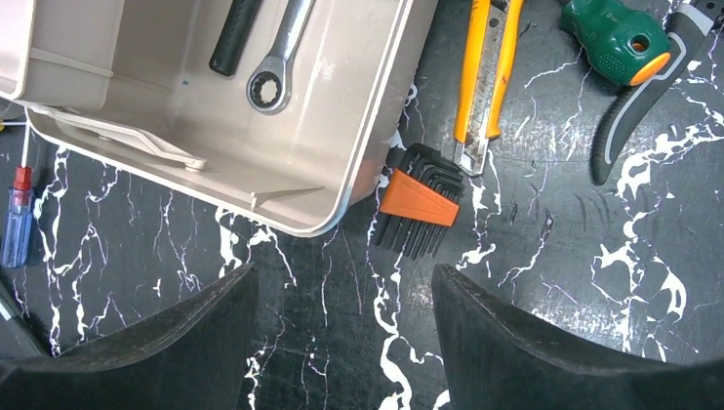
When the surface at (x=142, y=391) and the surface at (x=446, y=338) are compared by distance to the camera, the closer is the surface at (x=142, y=391).
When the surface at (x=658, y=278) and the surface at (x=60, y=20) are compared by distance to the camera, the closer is the surface at (x=60, y=20).
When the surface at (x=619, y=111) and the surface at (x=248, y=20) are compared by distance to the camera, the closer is the surface at (x=619, y=111).
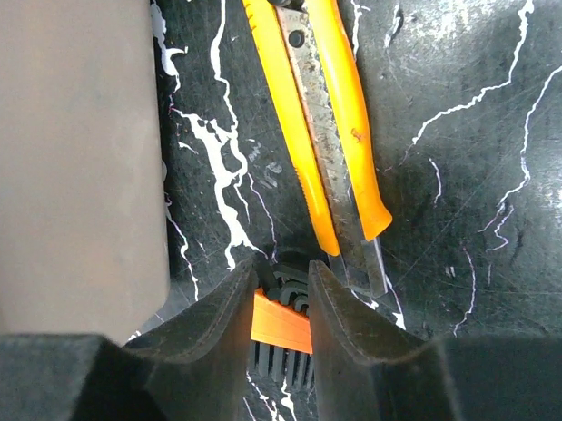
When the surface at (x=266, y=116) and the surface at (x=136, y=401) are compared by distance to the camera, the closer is the surface at (x=136, y=401).
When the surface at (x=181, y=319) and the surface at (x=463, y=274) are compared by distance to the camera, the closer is the surface at (x=181, y=319).
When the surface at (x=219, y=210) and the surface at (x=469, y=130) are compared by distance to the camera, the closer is the surface at (x=469, y=130).
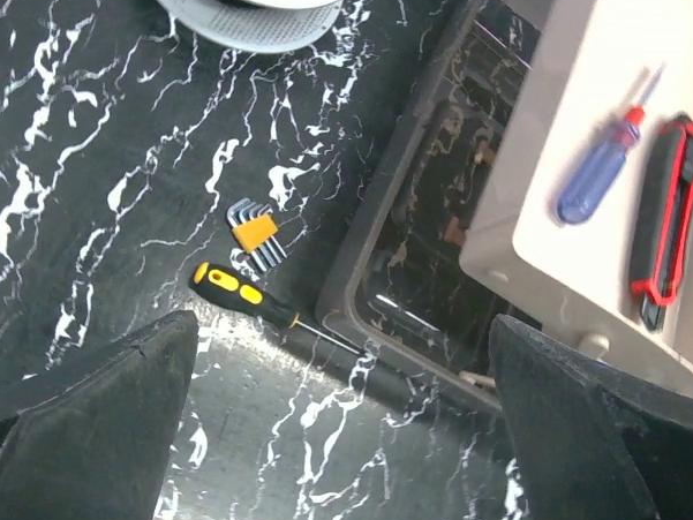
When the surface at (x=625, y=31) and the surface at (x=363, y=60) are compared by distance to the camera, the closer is the surface at (x=625, y=31).
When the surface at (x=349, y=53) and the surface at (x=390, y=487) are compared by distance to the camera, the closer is the surface at (x=390, y=487).
